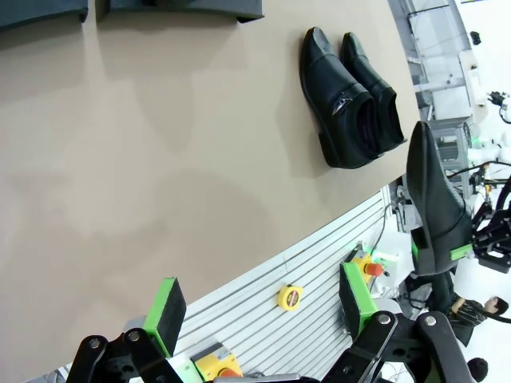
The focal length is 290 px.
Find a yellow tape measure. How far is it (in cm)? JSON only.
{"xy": [291, 297], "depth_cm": 64.4}
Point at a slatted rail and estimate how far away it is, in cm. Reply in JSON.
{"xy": [319, 278], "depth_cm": 73.8}
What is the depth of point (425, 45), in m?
3.137
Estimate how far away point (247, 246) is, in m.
0.422
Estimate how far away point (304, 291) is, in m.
0.704
